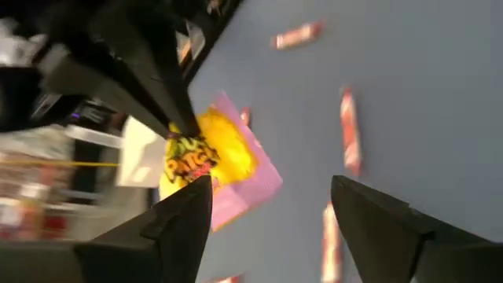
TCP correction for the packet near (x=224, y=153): Left: 2.6 cm, up: 0.2 cm
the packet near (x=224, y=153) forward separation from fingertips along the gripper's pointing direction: 3.4 cm
